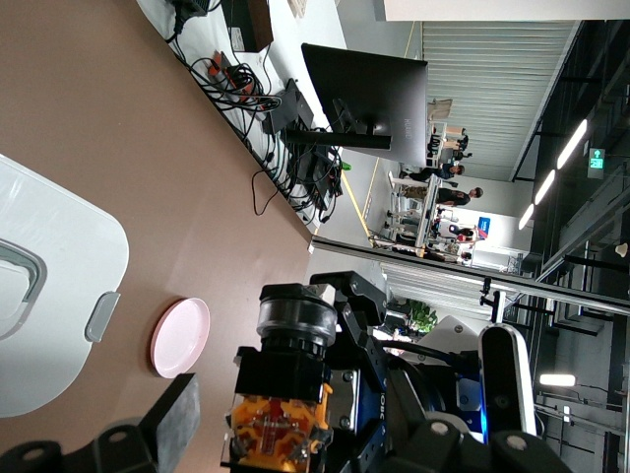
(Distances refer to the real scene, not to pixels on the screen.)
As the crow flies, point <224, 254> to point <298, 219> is 45 cm.
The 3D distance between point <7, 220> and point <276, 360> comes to 35 cm.
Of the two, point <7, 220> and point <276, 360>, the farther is point <7, 220>.
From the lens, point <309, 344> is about 16 cm away.
